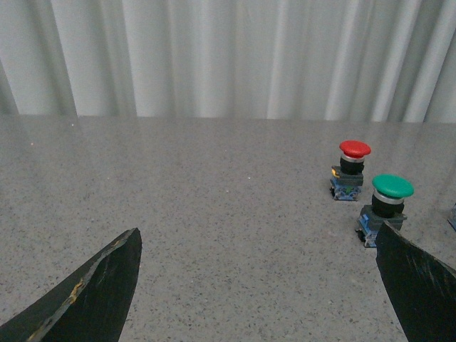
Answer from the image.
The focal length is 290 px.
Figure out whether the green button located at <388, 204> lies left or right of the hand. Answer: right
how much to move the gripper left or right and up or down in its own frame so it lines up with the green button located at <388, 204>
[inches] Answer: right 6 / down 4
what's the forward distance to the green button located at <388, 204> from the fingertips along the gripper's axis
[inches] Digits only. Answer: 6
